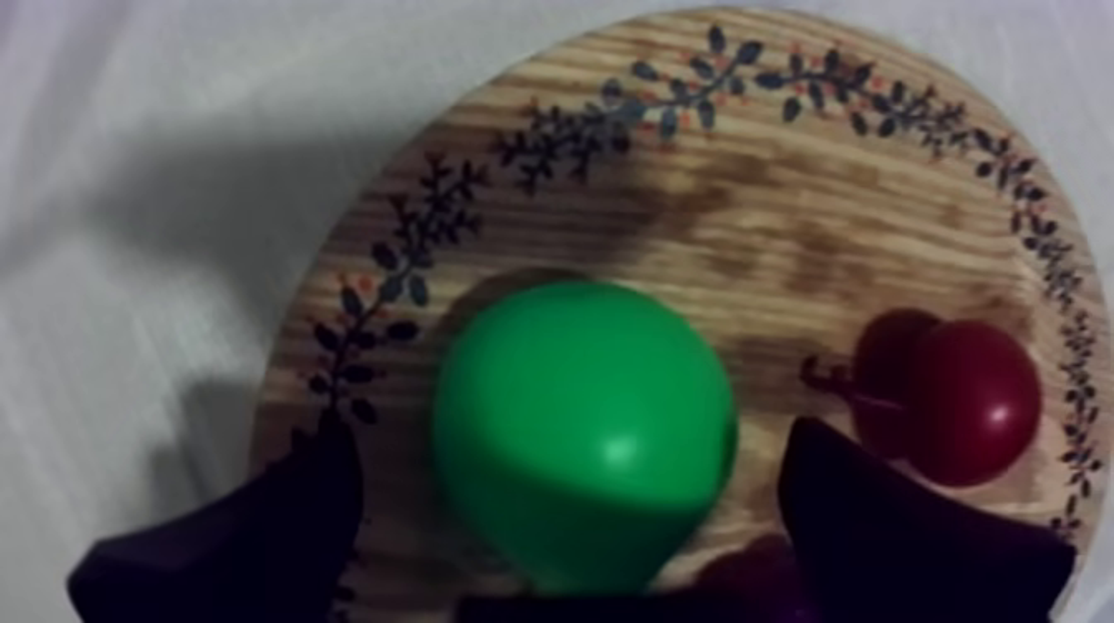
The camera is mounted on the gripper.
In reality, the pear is 2.5 inches wide.
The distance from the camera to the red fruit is 5.8 inches.
